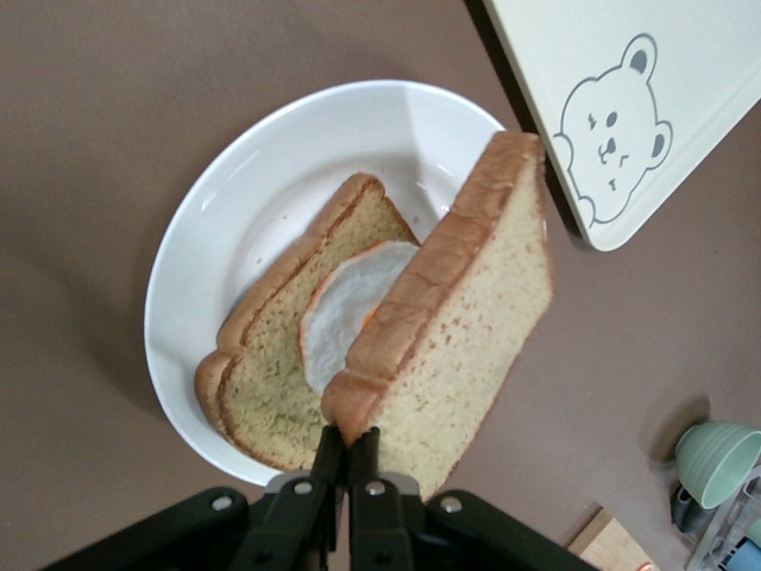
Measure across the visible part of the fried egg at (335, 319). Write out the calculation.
Actual span ~ 7.5 cm
Edge pixels: (304, 369), (384, 242)
Span in pixels = sqrt((384 - 304)**2 + (369 - 242)**2) = 150 px
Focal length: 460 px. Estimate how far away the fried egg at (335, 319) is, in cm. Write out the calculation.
Distance = focal length * actual span / span in pixels = 460 * 7.5 / 150 = 23.0 cm
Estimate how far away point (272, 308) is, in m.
0.214
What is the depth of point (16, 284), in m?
0.187
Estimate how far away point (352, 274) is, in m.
0.226
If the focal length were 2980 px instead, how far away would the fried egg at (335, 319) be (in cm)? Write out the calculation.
Distance = focal length * actual span / span in pixels = 2980 * 7.5 / 150 = 149.0 cm
